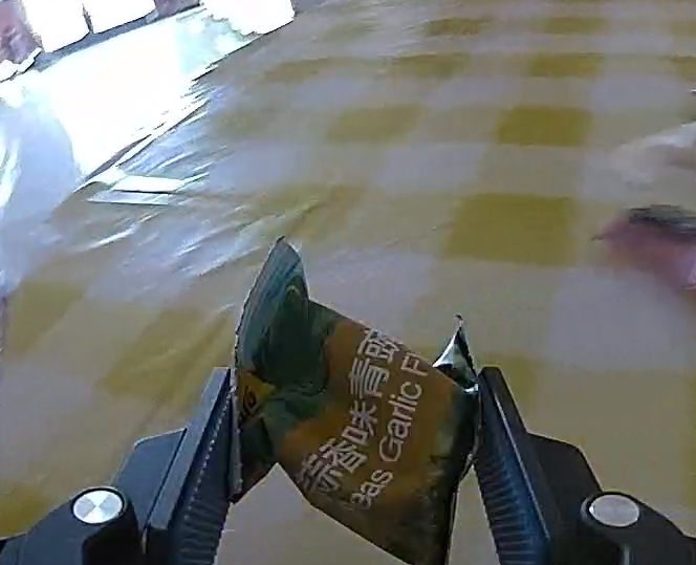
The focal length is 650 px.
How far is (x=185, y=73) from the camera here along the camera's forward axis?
11.416 ft

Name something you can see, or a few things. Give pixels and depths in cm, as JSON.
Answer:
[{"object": "counter", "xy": [667, 422], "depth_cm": 19.1}]

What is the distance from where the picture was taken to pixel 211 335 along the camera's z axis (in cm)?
27.6

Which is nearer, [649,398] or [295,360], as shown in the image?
[295,360]

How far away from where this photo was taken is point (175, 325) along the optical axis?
0.286 meters

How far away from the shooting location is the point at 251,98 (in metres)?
0.514

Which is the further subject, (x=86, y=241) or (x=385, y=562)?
(x=86, y=241)

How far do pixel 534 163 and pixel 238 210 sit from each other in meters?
0.168

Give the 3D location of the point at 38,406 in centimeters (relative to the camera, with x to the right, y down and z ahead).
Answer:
(-13.6, 5.7, 25.9)

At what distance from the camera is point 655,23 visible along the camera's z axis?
0.502 meters

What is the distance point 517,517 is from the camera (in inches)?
3.23

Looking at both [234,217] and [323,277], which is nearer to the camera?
[323,277]

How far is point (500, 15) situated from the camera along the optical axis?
58.6 centimetres

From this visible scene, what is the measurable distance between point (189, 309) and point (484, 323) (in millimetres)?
136

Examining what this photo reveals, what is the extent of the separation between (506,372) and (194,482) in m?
0.161

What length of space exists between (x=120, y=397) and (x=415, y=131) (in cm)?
24.8

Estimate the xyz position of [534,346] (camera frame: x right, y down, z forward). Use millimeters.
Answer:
(69, 24, 233)

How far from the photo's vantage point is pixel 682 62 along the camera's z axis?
42.0 cm
